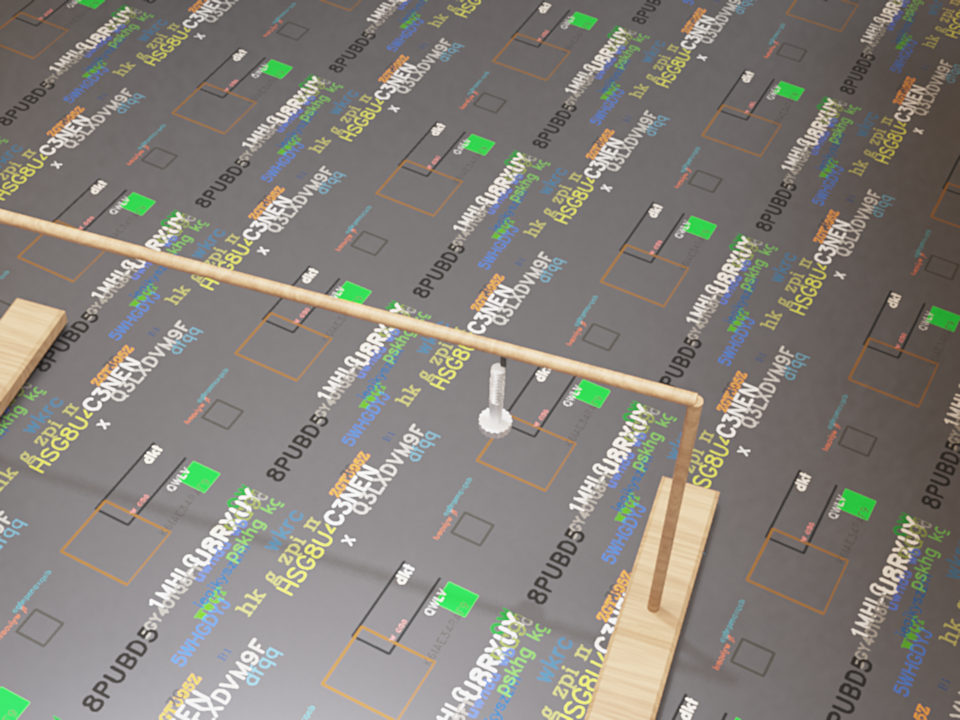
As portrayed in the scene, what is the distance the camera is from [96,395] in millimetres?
836

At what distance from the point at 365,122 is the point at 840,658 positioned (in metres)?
0.459

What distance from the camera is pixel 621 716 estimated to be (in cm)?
70.3

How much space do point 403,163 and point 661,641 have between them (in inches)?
14.70

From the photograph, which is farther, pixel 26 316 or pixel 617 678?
pixel 26 316

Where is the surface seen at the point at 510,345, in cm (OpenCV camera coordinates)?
(1.3, -0.6, 64.2)

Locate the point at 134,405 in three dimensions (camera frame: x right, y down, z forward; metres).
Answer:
(-0.185, 0.024, 0.832)

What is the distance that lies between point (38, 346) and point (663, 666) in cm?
37.8

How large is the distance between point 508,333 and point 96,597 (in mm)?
270

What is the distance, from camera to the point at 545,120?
1000 millimetres

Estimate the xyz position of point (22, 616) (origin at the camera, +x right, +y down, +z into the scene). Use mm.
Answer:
(-219, 123, 742)

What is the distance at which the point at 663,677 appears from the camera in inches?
28.26

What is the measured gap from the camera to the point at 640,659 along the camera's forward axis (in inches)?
28.46

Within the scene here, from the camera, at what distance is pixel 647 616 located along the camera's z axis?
29.08 inches

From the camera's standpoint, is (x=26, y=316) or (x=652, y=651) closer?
(x=652, y=651)

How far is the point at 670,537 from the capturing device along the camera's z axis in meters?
0.694

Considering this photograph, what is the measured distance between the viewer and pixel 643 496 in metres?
0.801

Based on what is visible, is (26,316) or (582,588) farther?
(26,316)

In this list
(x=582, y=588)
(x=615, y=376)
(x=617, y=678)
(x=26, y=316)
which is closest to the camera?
(x=615, y=376)

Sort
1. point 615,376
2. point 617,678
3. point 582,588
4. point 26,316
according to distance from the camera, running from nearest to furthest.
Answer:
point 615,376 → point 617,678 → point 582,588 → point 26,316

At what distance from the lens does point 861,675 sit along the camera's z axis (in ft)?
2.410

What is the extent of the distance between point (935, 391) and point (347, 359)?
32.4 centimetres

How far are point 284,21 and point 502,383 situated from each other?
1.626 ft
